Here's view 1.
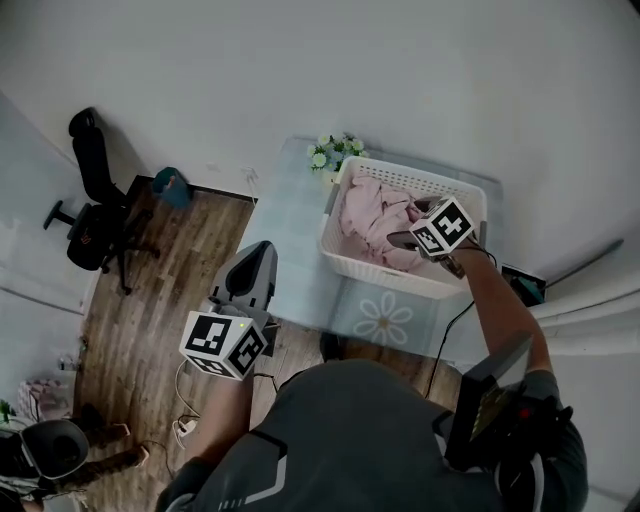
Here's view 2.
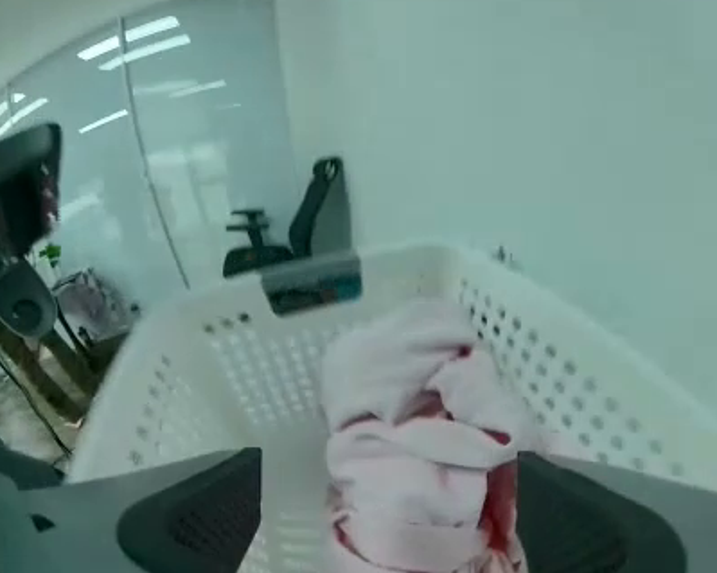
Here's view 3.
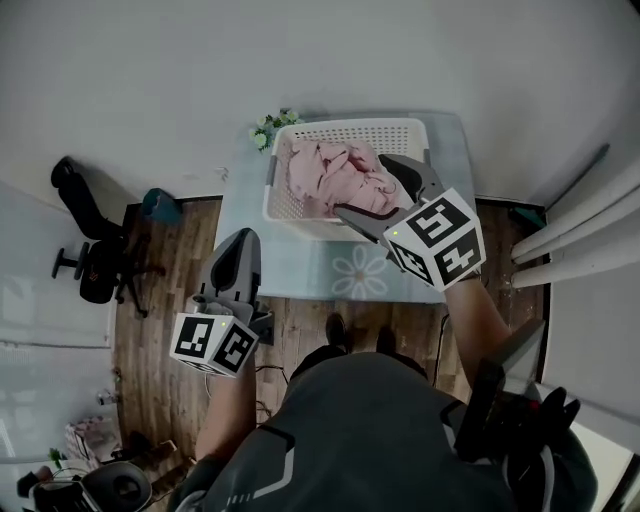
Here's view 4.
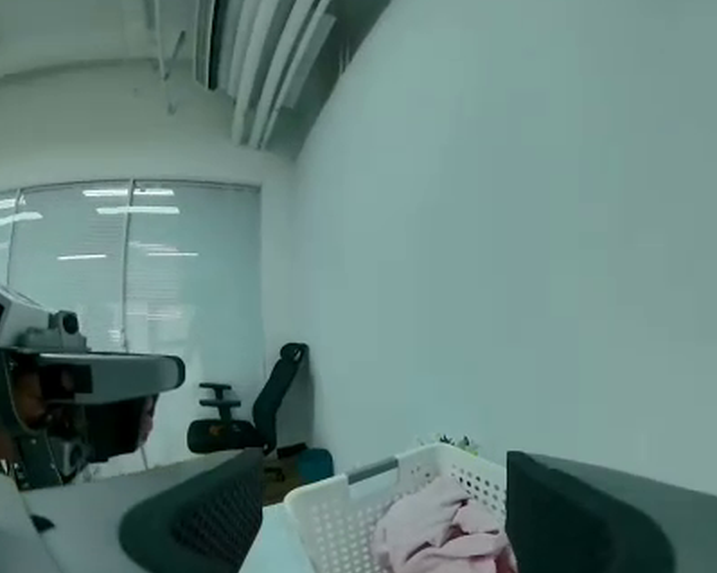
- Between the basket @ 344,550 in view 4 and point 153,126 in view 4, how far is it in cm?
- 291.7 cm
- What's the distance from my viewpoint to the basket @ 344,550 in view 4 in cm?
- 26.4 cm
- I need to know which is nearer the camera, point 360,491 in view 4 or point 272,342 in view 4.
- point 360,491 in view 4
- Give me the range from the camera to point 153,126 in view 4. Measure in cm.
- 187.5 cm
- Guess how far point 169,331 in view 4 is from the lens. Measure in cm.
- 197.7 cm
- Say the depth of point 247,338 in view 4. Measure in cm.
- 221.4 cm
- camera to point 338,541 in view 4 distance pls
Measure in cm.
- 26.7 cm
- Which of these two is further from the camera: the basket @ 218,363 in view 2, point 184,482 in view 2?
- the basket @ 218,363 in view 2
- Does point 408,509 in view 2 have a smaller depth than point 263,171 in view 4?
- yes
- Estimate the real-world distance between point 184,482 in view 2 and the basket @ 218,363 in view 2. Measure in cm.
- 19.0 cm
